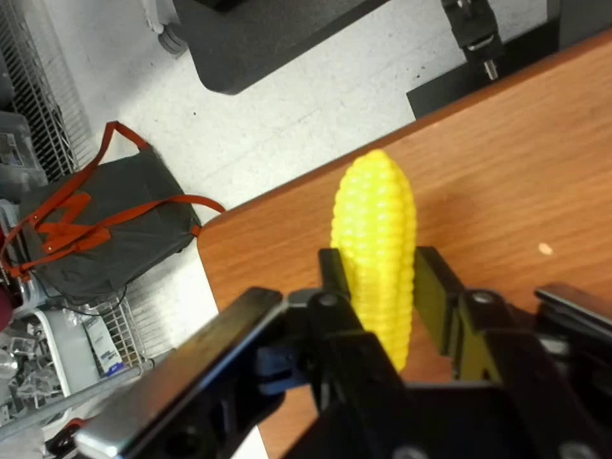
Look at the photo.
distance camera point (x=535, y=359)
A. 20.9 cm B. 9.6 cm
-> B. 9.6 cm
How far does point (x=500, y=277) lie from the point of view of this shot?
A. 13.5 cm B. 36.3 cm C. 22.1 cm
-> C. 22.1 cm
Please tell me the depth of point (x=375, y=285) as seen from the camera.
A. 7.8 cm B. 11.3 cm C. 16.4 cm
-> C. 16.4 cm
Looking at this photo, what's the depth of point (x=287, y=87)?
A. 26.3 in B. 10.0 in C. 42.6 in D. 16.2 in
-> C. 42.6 in
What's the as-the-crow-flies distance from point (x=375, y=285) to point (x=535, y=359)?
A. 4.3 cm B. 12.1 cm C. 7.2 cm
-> C. 7.2 cm
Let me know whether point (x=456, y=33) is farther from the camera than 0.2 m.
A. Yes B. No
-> A. Yes
